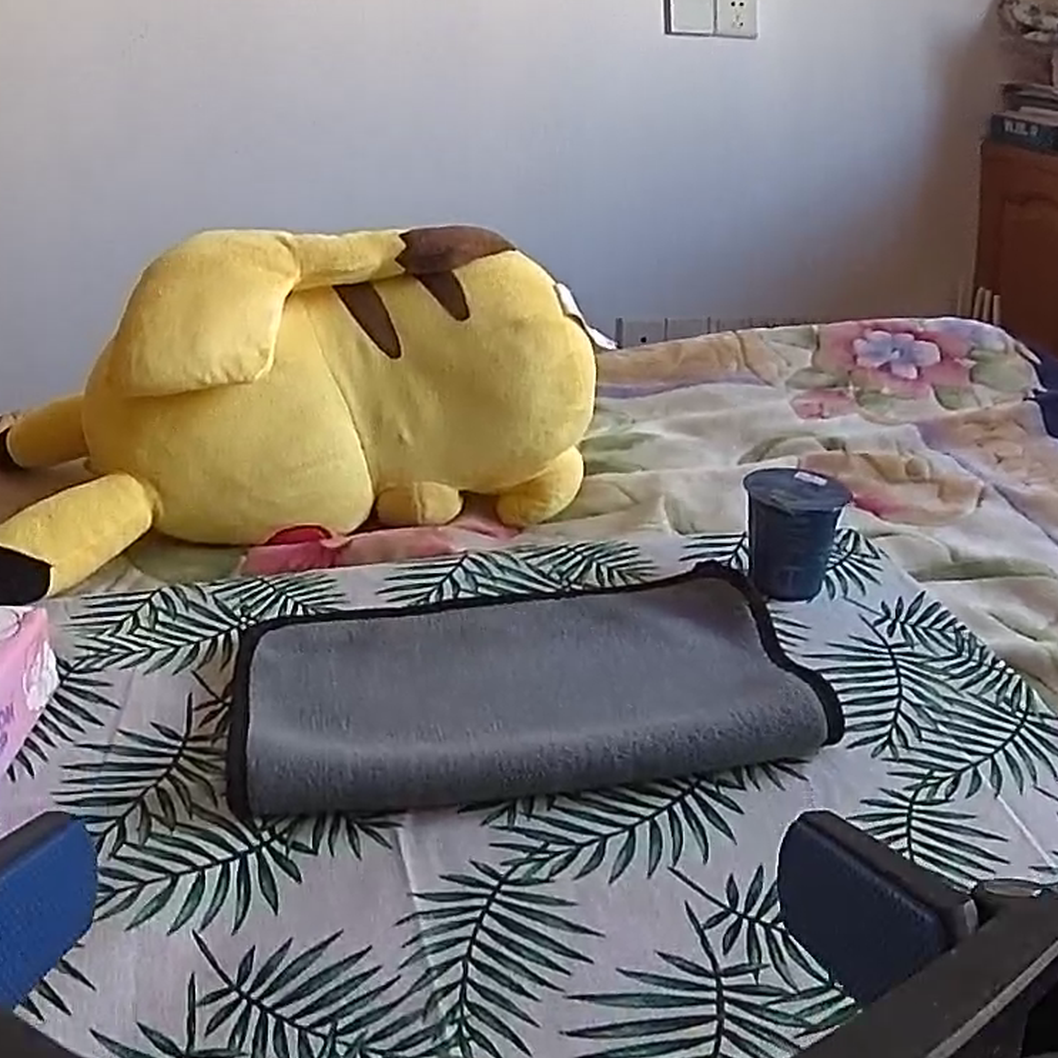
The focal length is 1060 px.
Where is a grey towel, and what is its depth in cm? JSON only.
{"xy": [529, 695], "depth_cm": 54.0}
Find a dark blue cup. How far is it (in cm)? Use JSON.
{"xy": [793, 531], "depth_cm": 62.6}
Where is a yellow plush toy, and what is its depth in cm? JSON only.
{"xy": [337, 402], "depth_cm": 76.1}
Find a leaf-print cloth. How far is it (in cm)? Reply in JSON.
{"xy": [437, 944], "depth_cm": 40.3}
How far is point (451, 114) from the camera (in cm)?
165.9
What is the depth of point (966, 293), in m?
1.897
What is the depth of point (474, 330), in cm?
77.0
